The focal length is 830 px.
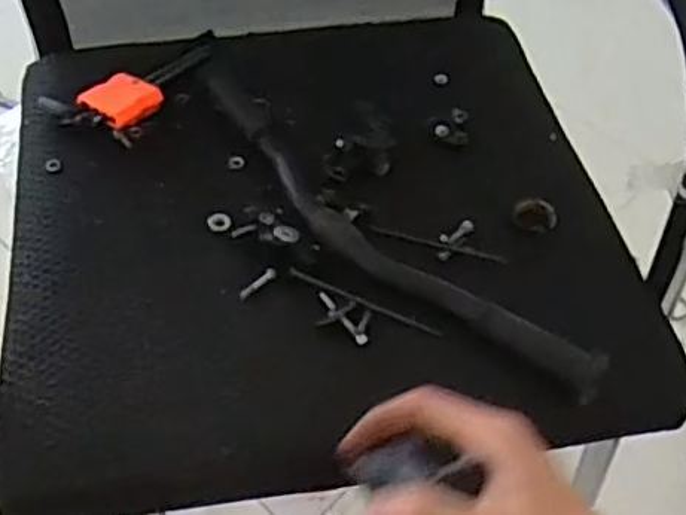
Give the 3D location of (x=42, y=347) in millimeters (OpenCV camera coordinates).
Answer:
(-208, 62, 570)

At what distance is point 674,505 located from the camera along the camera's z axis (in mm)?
1045

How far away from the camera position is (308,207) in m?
0.629

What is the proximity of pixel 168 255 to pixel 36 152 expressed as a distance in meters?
0.160

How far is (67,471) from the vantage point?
0.532 meters

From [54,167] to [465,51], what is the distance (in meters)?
0.375

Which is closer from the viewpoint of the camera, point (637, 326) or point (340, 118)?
point (637, 326)

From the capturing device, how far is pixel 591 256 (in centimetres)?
64.5

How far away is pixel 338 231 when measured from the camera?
61.6cm

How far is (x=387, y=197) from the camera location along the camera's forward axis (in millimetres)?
657

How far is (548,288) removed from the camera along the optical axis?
0.636 metres

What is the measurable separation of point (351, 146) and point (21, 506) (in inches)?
14.24

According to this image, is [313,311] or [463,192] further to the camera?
[463,192]

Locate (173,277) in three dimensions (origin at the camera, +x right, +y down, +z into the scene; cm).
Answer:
(-12.5, 1.5, 61.0)

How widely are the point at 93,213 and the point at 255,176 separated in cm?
13.0

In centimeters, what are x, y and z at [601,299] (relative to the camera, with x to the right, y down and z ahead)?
(19.3, 3.2, 62.6)

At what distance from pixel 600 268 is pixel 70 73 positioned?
1.543 ft

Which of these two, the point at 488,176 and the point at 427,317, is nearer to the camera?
the point at 427,317

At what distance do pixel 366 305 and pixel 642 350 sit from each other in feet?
0.665

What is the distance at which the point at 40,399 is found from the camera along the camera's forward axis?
55.1cm

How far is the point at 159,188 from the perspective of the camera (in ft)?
2.154
